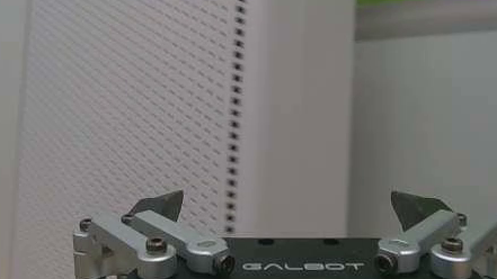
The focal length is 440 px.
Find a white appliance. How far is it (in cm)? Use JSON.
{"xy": [189, 44], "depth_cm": 57.7}
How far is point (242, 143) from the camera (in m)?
0.528
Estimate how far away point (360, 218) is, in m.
0.985
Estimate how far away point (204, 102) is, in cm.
55.4
